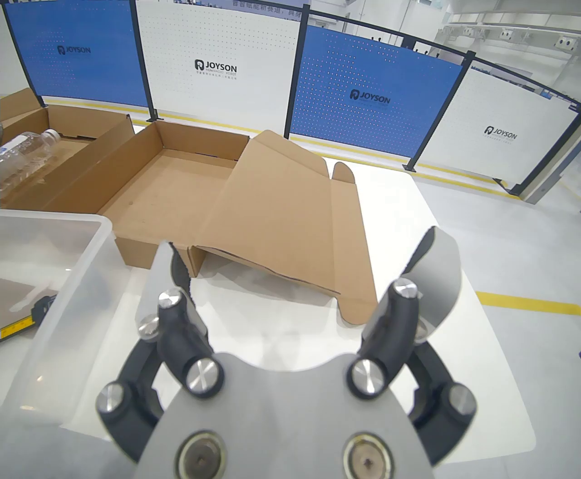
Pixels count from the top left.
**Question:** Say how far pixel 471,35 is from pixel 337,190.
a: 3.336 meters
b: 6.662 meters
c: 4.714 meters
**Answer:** a

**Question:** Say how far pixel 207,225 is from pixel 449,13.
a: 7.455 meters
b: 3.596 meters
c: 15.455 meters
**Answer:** b

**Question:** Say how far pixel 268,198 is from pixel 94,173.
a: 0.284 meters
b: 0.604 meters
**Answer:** a

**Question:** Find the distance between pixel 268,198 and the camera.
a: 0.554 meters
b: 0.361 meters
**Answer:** b

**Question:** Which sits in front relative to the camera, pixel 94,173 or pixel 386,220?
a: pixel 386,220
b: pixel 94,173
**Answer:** b

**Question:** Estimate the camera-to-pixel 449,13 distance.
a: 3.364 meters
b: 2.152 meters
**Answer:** b

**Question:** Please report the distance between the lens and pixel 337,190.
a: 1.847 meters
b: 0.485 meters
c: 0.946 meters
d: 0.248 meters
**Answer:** b

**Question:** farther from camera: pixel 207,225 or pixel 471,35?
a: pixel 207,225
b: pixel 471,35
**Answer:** b

